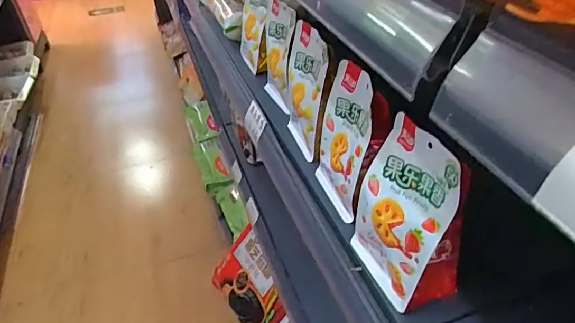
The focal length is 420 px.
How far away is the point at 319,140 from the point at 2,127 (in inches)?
76.22

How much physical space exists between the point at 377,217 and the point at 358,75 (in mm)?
148

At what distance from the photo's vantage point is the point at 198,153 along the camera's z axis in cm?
181.2

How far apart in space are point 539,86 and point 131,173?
233.2cm

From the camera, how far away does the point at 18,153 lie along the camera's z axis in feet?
6.754

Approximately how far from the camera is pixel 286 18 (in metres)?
0.595

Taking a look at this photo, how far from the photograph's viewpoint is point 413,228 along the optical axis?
34.9 centimetres

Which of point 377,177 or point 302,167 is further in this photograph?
point 302,167

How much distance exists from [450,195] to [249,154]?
2.707 ft

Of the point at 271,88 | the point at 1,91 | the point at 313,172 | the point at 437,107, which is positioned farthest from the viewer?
the point at 1,91

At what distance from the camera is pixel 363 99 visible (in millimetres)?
420

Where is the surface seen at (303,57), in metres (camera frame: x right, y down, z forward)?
(0.021, -0.134, 0.539)

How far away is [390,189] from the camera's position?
0.376 m

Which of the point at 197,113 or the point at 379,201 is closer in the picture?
the point at 379,201

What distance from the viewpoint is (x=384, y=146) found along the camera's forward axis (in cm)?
38.4

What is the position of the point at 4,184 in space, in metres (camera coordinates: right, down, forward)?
(-1.258, 0.102, 1.880)

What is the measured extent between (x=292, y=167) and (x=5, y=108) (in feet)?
6.627

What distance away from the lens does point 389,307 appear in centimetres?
38.9

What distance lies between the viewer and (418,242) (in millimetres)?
347

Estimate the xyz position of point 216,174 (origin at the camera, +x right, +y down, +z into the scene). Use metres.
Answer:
(-0.276, 0.052, 1.630)

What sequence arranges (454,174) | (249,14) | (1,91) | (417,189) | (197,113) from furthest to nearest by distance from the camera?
1. (1,91)
2. (197,113)
3. (249,14)
4. (417,189)
5. (454,174)

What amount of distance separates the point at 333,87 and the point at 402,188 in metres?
0.154

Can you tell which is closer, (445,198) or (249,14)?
(445,198)
